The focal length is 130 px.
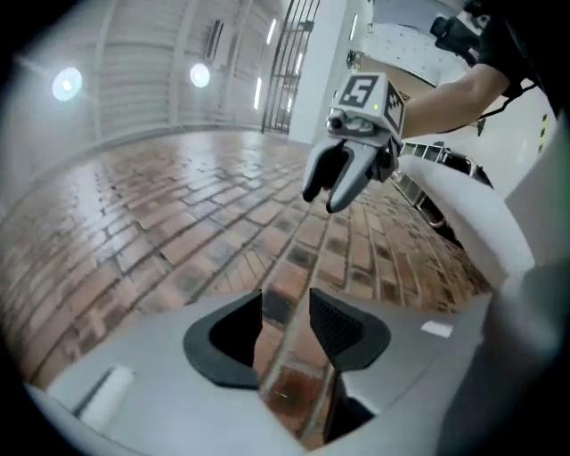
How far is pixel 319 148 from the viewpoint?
20.0 cm

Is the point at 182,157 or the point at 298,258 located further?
the point at 182,157

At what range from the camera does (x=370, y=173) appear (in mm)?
149

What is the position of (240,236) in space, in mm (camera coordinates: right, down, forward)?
(-86, 18, 244)

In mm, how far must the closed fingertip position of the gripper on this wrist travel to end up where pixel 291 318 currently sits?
76

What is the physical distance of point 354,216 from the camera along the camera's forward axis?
39.9 cm

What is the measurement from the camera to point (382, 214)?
476mm

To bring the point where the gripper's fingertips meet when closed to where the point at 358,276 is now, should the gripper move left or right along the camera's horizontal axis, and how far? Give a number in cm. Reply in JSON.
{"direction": "right", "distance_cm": 12.6}

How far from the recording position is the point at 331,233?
30.6cm

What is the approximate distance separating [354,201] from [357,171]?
0.411 metres

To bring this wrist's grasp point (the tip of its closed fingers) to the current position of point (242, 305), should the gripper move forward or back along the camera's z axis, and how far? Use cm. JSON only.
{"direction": "back", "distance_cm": 4.9}

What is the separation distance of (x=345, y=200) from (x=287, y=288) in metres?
0.143

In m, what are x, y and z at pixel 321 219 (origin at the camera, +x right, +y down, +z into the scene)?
(0.095, -0.020, 0.346)

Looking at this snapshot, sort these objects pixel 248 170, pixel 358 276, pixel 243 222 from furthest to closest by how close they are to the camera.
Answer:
pixel 248 170, pixel 243 222, pixel 358 276

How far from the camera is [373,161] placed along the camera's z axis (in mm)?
138

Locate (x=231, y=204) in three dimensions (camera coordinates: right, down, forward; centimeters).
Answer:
(-13.6, -5.6, 31.8)

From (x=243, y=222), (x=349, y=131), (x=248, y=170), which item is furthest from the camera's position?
(x=248, y=170)

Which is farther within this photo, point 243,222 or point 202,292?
point 243,222

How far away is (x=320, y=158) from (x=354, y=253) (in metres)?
0.202

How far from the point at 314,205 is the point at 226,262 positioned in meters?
0.298

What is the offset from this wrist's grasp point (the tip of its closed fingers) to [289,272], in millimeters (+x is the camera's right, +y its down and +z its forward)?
(-3, 19, 95)

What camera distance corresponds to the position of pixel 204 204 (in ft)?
0.975

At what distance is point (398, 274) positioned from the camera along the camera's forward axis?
0.778ft

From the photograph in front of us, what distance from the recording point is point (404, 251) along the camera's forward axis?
311 millimetres

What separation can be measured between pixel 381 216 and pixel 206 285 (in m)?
0.576

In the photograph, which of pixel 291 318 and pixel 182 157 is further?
pixel 182 157

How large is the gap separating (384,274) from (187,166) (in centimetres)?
75.7
